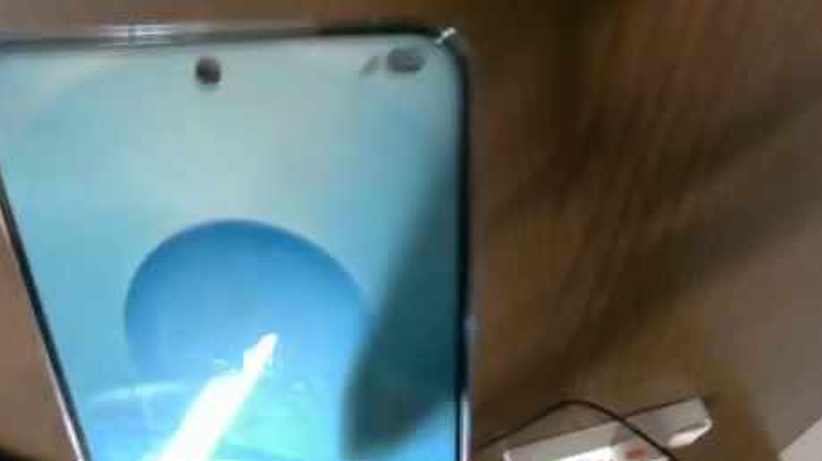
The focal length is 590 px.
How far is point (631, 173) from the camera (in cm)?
27.1
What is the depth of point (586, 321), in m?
0.39
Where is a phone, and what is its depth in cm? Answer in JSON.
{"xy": [226, 166], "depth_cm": 8.4}
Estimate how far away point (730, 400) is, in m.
0.62
